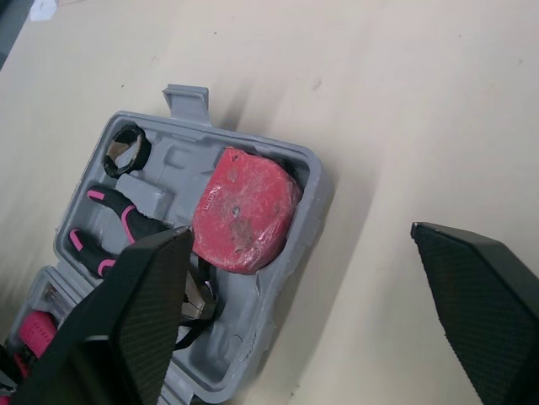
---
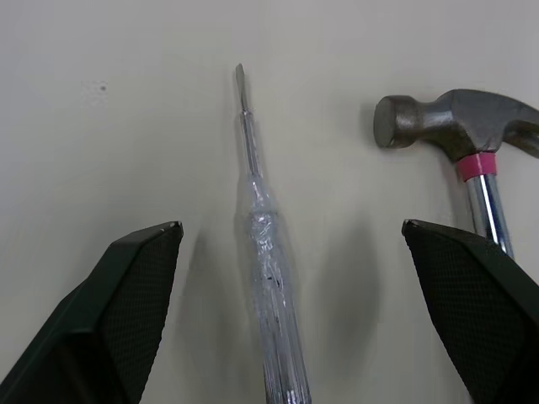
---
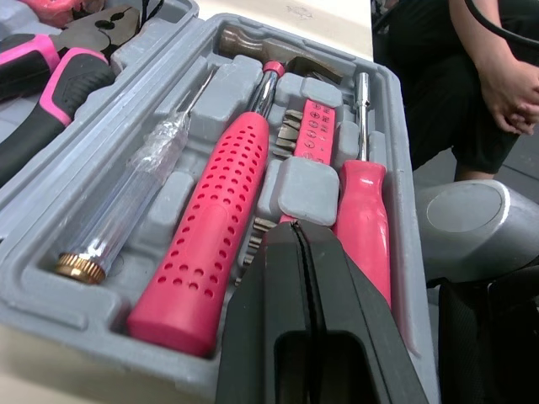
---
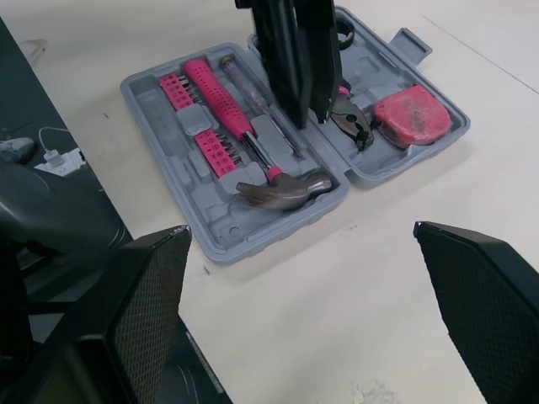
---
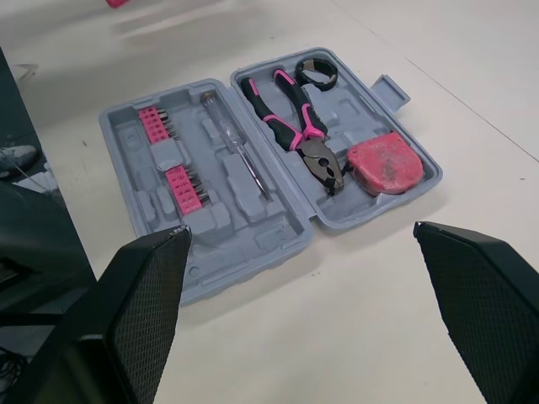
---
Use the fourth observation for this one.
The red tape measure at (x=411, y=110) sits 28.8 centimeters from the camera.
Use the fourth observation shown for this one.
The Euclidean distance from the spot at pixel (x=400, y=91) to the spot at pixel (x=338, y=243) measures 15.9 centimeters.
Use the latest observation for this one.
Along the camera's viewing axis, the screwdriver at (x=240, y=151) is 29.9 centimeters out.
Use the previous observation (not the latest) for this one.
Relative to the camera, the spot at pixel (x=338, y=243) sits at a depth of 25.1 centimeters.
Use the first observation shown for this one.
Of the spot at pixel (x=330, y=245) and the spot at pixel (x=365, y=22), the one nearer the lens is the spot at pixel (x=330, y=245).
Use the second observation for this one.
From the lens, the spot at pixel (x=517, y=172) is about 14.0 centimeters away.
